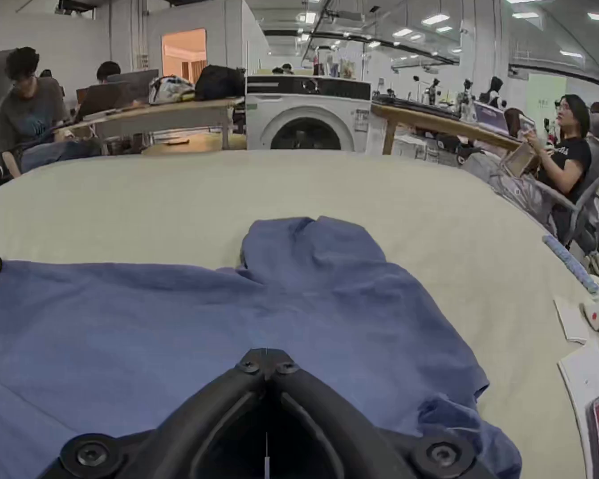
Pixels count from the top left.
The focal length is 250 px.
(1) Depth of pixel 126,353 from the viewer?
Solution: 0.170m
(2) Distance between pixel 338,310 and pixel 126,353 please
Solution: 0.201m
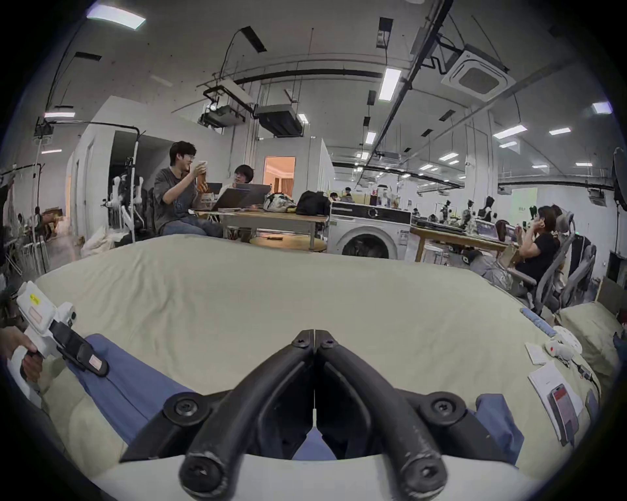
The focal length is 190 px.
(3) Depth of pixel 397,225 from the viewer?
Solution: 1.192m
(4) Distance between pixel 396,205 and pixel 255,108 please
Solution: 5.609m
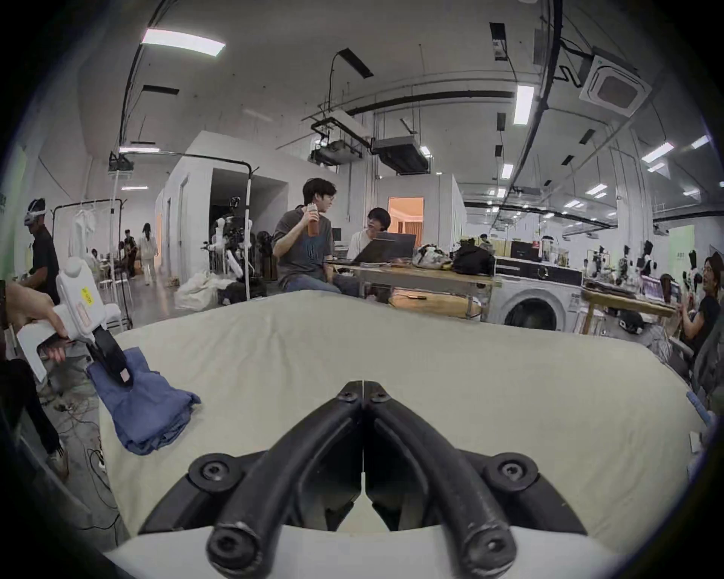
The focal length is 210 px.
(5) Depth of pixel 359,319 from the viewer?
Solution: 0.825m
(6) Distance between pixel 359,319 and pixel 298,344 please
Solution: 0.314m
